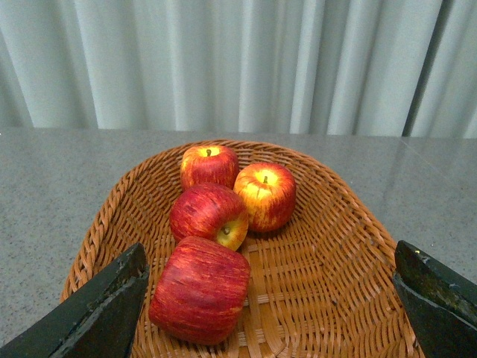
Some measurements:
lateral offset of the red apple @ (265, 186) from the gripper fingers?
right by 0.018 meters
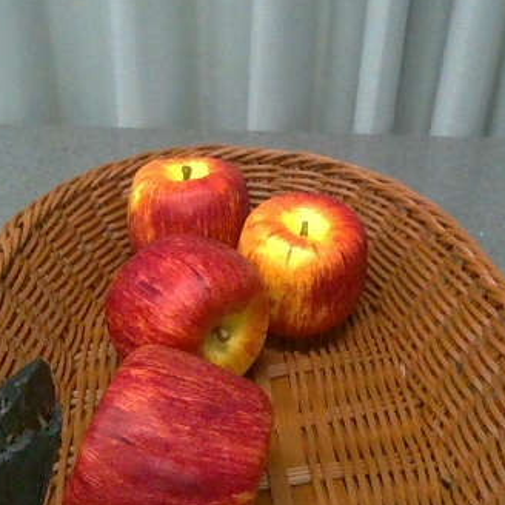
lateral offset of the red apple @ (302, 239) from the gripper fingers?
right by 0.018 meters
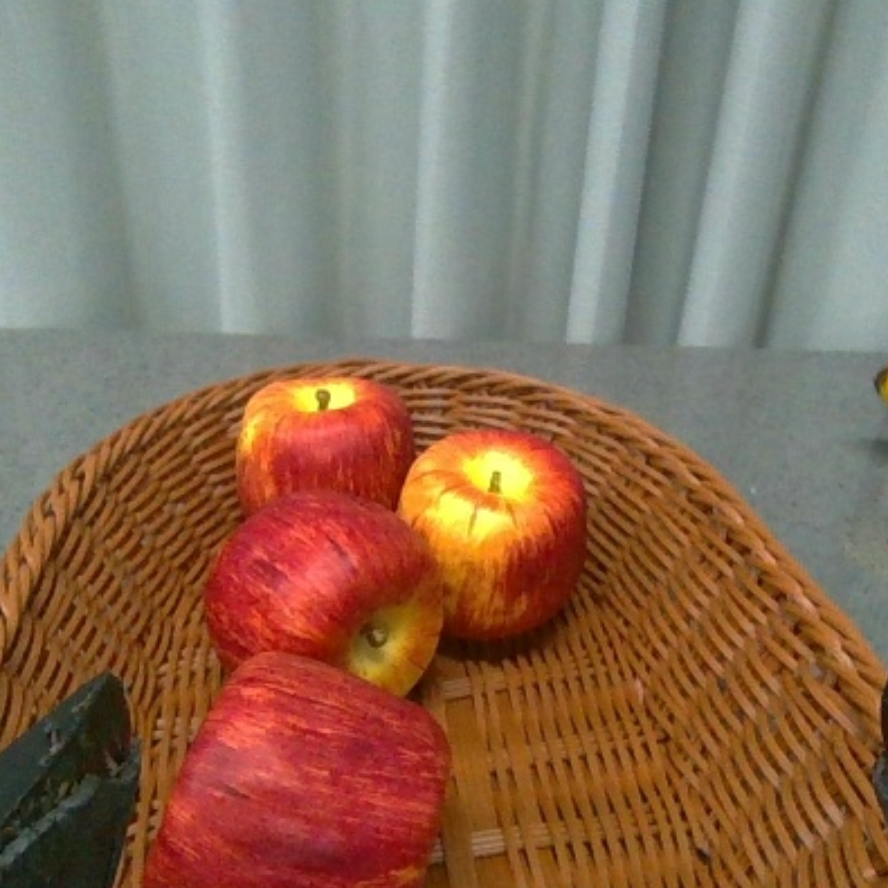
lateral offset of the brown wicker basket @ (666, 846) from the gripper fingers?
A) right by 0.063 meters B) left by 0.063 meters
A
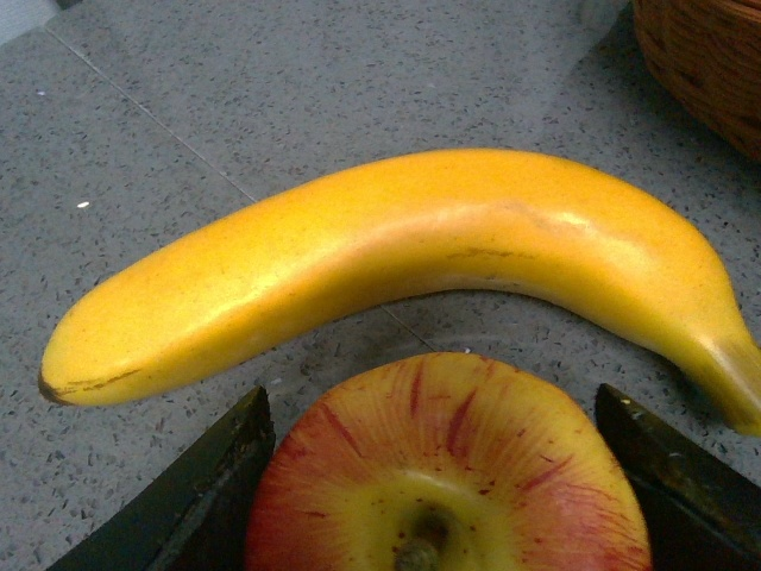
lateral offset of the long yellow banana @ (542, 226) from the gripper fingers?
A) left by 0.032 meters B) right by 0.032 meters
B
